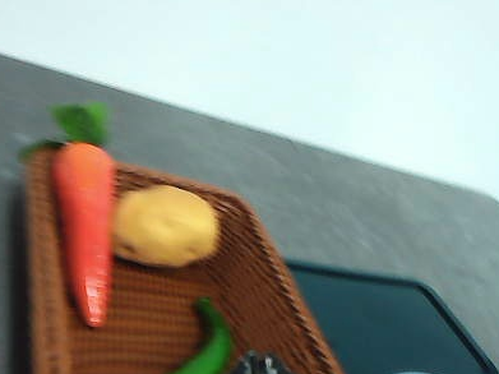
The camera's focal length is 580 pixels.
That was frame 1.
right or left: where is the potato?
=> left
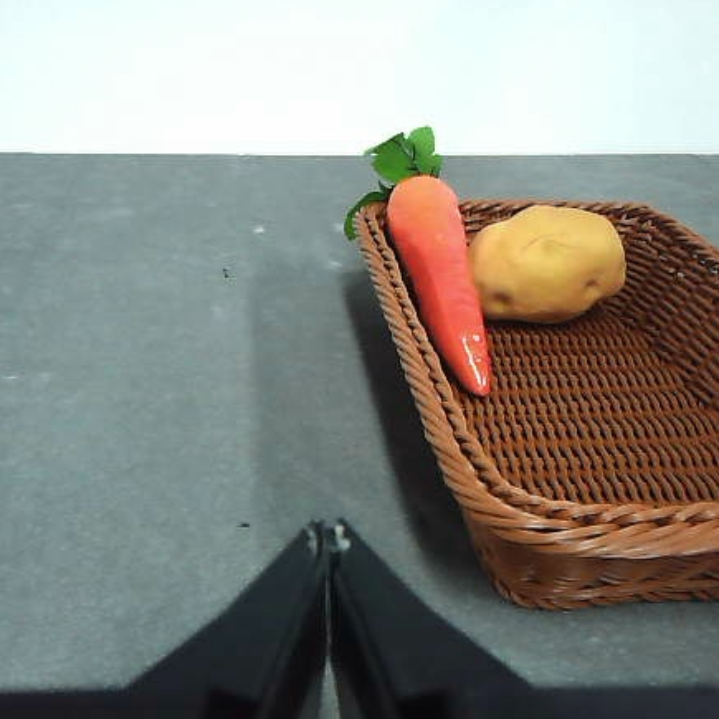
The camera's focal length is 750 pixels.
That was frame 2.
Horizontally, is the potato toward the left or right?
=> right
